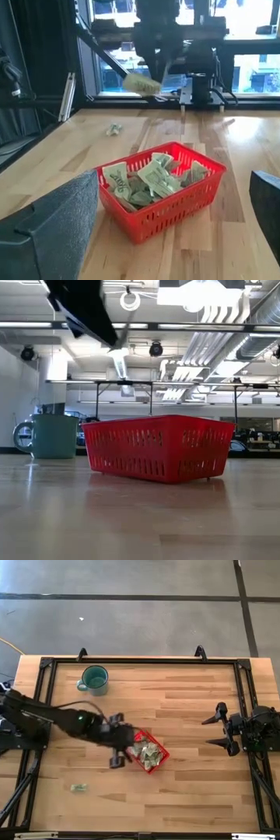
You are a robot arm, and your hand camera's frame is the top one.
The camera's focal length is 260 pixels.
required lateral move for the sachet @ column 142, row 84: left
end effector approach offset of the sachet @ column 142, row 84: 292 millimetres
